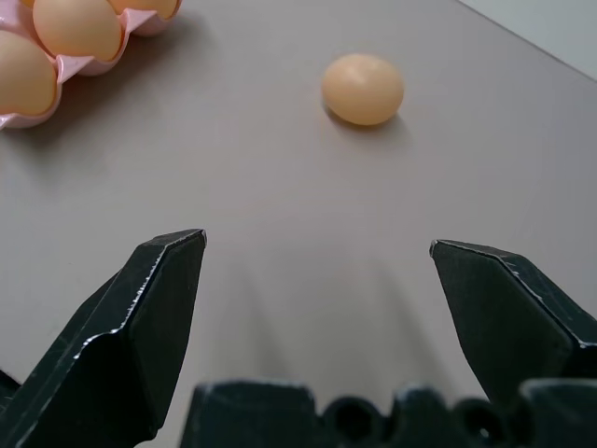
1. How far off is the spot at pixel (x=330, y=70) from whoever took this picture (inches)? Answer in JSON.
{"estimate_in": 8.4}
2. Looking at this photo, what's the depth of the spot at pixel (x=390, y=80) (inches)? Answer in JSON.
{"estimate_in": 8.3}
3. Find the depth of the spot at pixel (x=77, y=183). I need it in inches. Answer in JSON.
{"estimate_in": 7.2}
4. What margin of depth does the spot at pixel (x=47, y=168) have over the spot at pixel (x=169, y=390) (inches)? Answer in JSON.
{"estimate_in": 4.5}
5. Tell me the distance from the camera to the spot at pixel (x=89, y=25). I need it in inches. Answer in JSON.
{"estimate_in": 7.2}
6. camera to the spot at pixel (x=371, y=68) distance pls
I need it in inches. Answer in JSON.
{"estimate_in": 8.1}
